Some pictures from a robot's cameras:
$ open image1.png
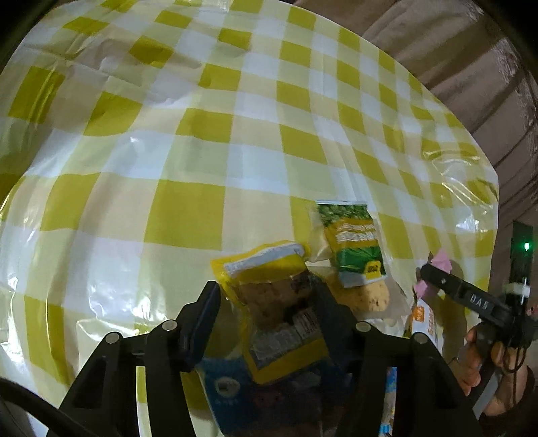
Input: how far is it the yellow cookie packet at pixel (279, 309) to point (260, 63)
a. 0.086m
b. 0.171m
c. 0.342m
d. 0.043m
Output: c.
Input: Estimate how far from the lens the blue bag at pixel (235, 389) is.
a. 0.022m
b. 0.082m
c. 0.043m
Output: b.
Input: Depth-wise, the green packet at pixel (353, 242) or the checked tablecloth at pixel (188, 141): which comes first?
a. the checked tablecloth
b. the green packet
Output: b.
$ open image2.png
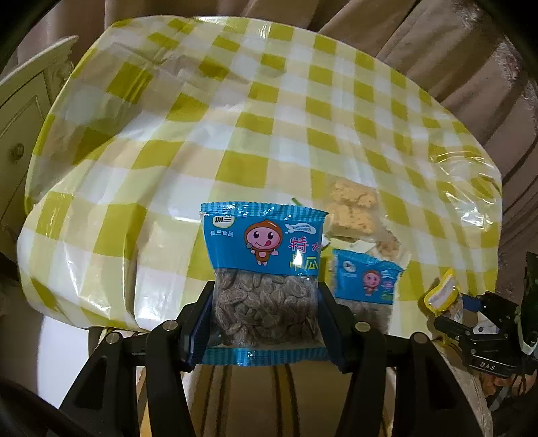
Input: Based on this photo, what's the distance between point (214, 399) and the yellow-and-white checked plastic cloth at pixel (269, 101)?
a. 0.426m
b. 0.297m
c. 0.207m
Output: a.
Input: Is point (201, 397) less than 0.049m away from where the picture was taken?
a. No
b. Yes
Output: a.
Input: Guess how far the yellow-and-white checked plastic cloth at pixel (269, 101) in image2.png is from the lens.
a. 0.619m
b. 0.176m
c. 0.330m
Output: c.
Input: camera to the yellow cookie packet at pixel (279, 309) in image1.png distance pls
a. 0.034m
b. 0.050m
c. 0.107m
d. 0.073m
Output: c.
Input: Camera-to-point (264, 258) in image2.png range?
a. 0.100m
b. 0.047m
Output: a.
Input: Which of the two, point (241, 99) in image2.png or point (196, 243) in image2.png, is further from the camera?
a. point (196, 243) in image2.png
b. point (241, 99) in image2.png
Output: b.
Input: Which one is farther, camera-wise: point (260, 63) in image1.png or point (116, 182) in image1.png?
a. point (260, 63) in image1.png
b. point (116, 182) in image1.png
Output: a.
